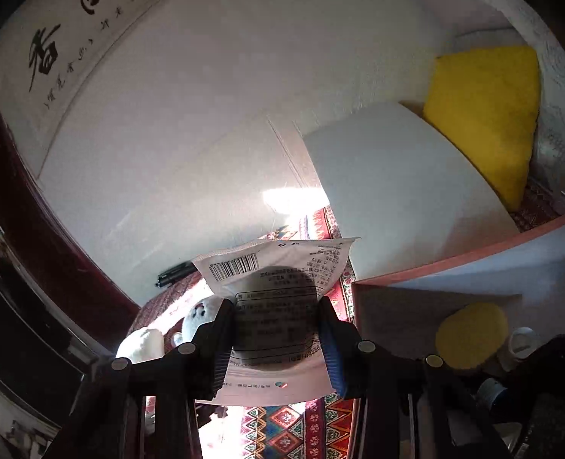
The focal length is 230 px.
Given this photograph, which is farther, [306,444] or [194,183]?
[194,183]

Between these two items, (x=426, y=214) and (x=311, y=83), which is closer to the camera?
(x=426, y=214)

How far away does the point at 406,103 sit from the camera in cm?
56.9

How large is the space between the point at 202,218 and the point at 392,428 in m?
0.806

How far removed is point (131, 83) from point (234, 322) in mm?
804

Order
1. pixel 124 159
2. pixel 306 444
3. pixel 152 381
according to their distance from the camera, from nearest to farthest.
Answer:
pixel 152 381 < pixel 306 444 < pixel 124 159

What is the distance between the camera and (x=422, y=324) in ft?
0.762

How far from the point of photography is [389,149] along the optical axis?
46.6 centimetres

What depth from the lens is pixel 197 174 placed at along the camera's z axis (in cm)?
69.8

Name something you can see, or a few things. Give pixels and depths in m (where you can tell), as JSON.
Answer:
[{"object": "open orange box", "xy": [453, 268], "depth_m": 0.174}, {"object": "black pen", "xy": [175, 273], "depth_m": 0.860}, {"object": "small white cup", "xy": [519, 342]}, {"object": "white printed packet", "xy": [278, 291], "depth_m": 0.110}]

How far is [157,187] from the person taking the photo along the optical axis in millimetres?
713

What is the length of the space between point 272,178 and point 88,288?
1.574m

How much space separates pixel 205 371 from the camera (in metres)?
0.068

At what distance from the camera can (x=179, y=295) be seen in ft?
2.317

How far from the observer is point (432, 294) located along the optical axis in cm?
20.0

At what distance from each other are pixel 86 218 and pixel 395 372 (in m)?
1.147

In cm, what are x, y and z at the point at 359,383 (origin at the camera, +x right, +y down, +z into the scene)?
(2.6, 5.1, 6.3)

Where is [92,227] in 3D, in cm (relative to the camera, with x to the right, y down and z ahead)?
(-83.8, -2.4, 78.4)
